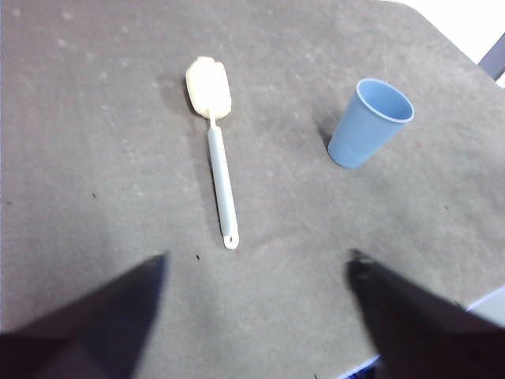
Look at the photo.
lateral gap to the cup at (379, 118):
0.148 m to the right.
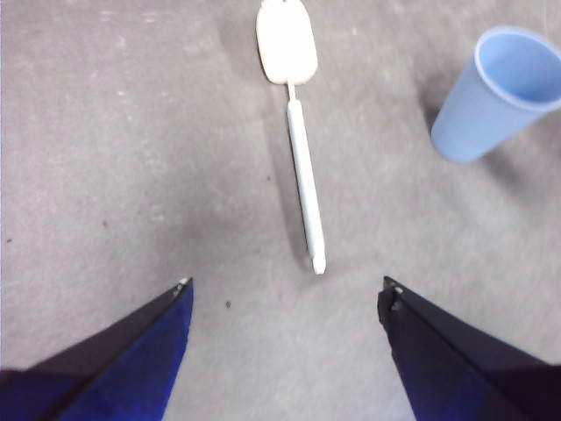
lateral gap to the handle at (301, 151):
0.013 m to the right.
